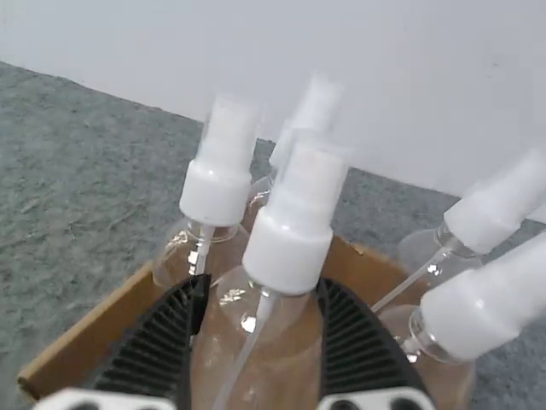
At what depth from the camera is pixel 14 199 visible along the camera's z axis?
0.899 feet

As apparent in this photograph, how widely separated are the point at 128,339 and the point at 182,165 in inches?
10.52

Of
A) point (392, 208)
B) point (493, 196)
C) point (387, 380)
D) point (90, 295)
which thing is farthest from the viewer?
point (392, 208)

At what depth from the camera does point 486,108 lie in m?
0.352

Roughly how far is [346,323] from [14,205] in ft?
0.872

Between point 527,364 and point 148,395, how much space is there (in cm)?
27.3

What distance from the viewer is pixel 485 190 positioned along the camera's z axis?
0.150 meters

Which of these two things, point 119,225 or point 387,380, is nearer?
point 387,380

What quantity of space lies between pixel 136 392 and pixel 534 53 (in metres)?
0.374

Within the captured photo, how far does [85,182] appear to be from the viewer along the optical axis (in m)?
0.302

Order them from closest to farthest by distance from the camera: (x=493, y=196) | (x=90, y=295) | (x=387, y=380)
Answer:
1. (x=387, y=380)
2. (x=493, y=196)
3. (x=90, y=295)

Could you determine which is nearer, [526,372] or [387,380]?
[387,380]

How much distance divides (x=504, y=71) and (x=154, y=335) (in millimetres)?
354

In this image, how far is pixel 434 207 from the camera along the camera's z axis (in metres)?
0.381

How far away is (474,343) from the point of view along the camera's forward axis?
0.366 feet

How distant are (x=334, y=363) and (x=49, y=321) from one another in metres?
0.187

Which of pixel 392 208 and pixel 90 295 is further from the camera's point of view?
pixel 392 208

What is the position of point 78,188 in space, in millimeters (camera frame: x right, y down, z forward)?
(-154, -13, 295)

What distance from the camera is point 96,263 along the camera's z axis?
24.7 centimetres

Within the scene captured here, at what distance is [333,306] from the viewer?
112mm

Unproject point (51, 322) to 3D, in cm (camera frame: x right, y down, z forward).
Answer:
(-12.6, 6.4, 21.3)

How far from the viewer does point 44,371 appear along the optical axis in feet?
0.555

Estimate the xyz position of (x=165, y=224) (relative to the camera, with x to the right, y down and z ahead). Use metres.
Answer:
(-0.085, 0.013, 0.284)
